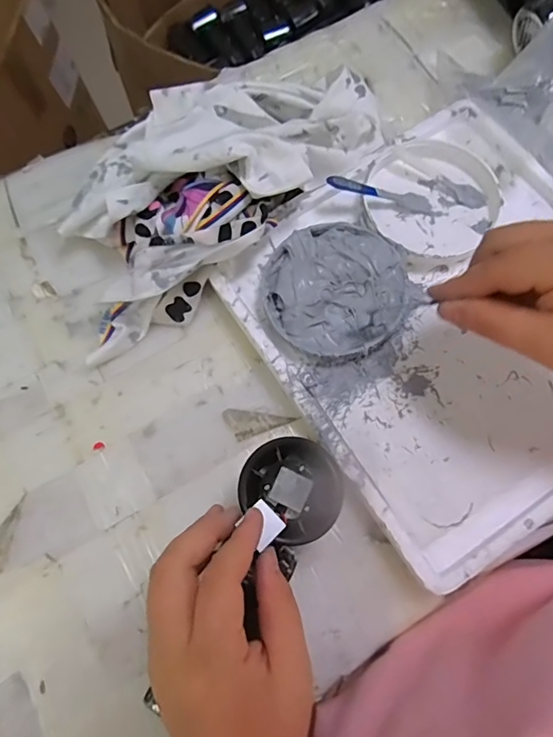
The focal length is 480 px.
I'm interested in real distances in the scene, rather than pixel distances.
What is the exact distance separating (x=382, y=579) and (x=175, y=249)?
25.5cm

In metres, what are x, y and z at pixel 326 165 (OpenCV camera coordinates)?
(0.036, -0.147, 0.351)

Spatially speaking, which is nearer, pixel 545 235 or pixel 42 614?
pixel 545 235

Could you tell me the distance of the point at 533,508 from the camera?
29.8 centimetres

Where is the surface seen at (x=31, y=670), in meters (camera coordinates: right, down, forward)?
(-0.149, 0.184, 0.294)

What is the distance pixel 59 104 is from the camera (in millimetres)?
962

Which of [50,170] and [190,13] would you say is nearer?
[50,170]

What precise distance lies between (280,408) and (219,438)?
0.047 metres

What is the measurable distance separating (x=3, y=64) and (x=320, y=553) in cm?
93.7

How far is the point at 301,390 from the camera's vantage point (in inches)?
12.70

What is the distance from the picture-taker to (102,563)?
0.312m

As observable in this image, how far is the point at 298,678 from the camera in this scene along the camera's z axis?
0.755 feet

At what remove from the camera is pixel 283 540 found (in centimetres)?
26.7

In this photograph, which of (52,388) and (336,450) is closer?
(336,450)

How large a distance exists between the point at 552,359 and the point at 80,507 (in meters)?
0.295

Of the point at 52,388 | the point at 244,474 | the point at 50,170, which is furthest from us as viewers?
the point at 50,170

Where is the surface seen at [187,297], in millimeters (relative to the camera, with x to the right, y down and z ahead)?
(-63, -51, 346)

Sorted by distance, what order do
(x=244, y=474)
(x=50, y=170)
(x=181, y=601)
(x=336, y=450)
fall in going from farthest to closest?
(x=50, y=170), (x=336, y=450), (x=244, y=474), (x=181, y=601)

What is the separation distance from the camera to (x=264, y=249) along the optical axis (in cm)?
36.3

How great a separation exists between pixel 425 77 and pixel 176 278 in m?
0.289

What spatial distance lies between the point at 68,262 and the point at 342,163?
0.222 m

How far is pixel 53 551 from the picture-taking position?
0.313 meters

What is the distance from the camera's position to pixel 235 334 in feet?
1.169
